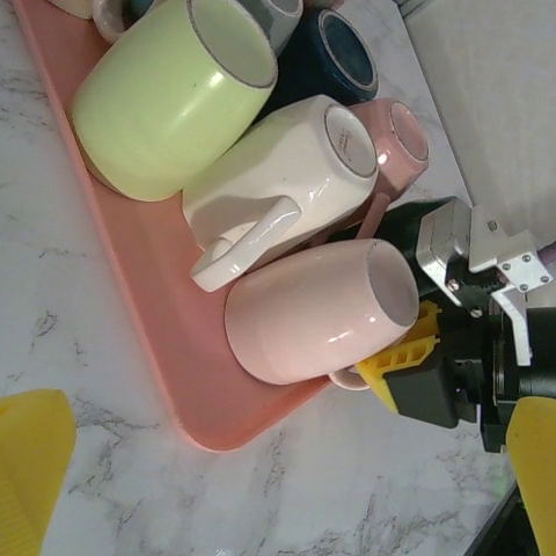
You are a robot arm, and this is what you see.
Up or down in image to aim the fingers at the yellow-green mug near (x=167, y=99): up
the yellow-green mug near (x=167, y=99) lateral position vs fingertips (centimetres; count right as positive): -6.1
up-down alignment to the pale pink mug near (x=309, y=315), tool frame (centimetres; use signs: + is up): -7.1
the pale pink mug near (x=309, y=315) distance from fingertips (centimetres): 15.8
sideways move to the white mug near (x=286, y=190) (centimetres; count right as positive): -0.4
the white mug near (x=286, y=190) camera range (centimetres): 23.8
